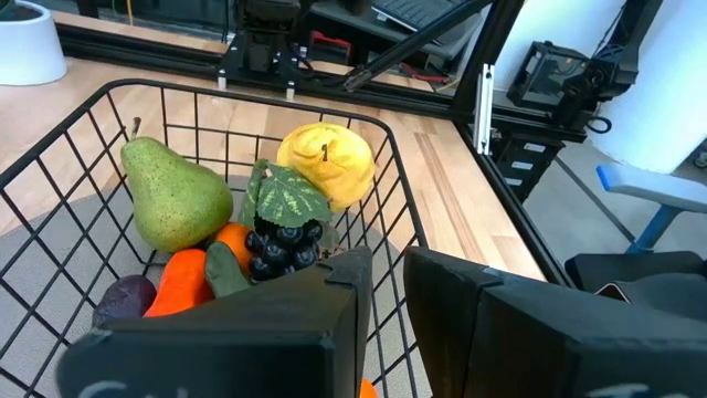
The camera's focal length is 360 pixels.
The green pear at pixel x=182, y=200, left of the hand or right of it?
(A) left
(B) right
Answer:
(A)
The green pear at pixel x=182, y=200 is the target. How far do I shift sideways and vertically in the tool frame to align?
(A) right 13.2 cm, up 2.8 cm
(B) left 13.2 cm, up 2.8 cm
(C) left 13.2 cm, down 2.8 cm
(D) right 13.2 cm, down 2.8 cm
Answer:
(C)
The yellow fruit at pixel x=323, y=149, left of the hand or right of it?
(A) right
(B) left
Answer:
(B)
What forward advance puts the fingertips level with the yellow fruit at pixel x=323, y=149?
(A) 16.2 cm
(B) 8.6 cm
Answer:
(A)
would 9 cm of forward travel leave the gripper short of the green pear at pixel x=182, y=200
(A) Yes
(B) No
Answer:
(A)
